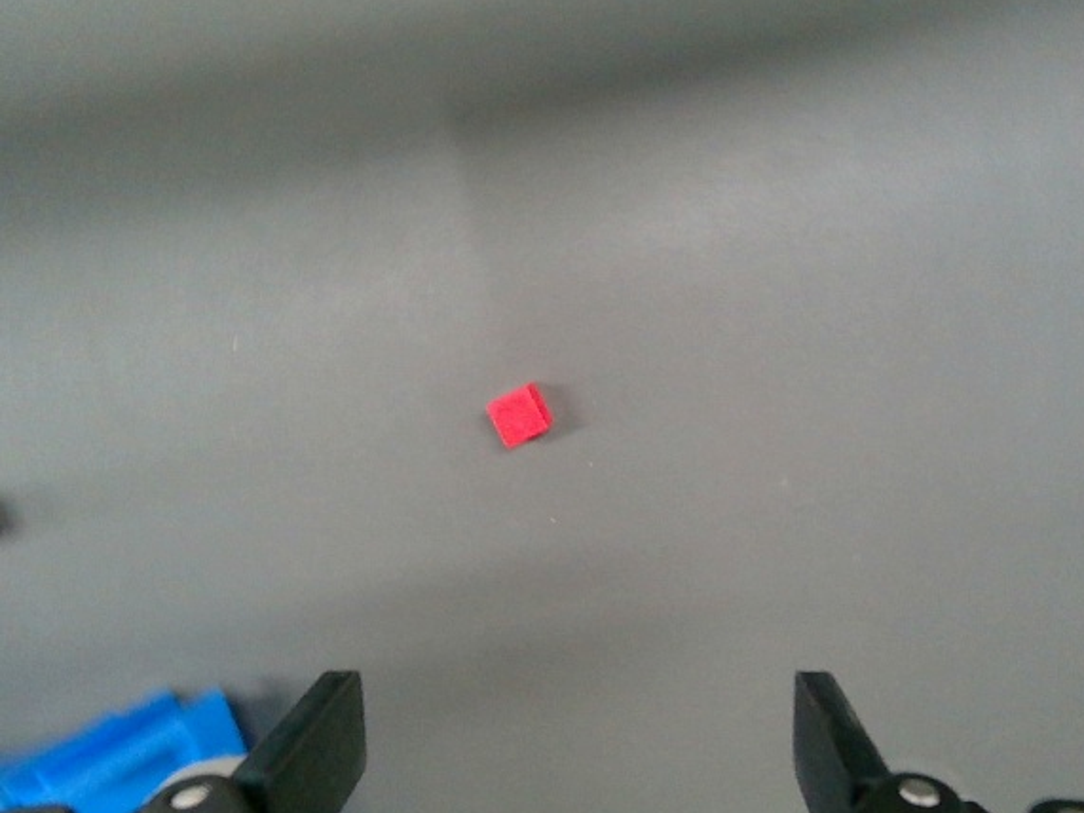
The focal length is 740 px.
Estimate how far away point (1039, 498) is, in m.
0.589
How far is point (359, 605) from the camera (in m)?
0.618
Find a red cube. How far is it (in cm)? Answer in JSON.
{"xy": [521, 416], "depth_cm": 58.1}
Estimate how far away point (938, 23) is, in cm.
54.0
